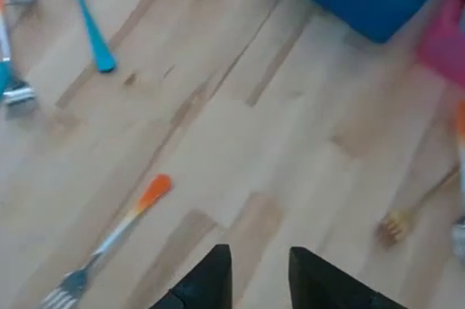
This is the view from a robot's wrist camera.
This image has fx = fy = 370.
What is the separation between the fingertips and the orange-handled silver fork at x=116, y=233? Use a full sentence.
Answer:
The Euclidean distance from the gripper fingertips to the orange-handled silver fork at x=116, y=233 is 10.4 inches.
